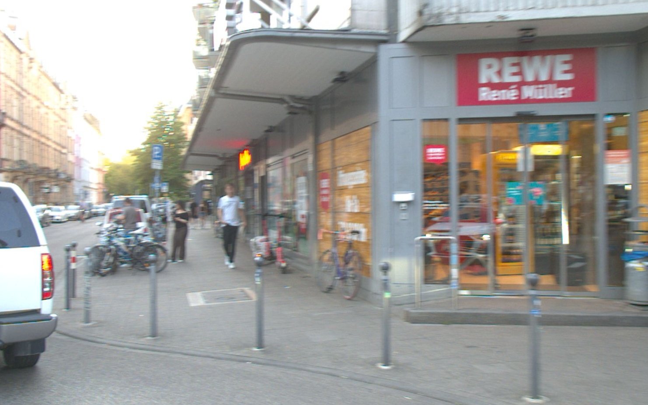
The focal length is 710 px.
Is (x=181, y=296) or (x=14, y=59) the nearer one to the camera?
(x=181, y=296)

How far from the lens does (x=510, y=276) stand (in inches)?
463

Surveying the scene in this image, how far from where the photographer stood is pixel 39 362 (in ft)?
22.0

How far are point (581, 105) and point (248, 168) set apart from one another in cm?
1761

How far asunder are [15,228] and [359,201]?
19.4 feet

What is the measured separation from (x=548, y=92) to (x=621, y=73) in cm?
93

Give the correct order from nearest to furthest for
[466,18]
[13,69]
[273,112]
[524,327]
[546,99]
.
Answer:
[524,327], [466,18], [546,99], [273,112], [13,69]

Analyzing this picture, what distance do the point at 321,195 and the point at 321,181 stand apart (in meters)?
0.28

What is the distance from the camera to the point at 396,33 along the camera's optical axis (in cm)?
976

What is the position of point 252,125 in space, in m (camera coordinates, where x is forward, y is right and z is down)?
(19.47, -1.95, -2.02)

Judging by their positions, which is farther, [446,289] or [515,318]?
[446,289]

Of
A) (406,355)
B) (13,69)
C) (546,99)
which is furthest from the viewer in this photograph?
(13,69)

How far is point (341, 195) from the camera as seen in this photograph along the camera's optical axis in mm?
12080

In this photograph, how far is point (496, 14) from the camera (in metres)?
8.62

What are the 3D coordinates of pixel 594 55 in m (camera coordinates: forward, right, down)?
(9.17, 3.52, -1.83)

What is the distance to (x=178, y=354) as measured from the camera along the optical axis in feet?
24.3

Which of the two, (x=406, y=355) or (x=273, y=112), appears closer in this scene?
(x=406, y=355)

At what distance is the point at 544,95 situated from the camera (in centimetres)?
927

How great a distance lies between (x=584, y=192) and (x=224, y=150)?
65.5 ft

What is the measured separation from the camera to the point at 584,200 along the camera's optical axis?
34.7ft

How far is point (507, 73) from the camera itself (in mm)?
9368

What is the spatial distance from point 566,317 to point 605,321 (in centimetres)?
41

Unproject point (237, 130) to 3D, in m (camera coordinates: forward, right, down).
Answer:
(20.98, -2.57, -2.04)
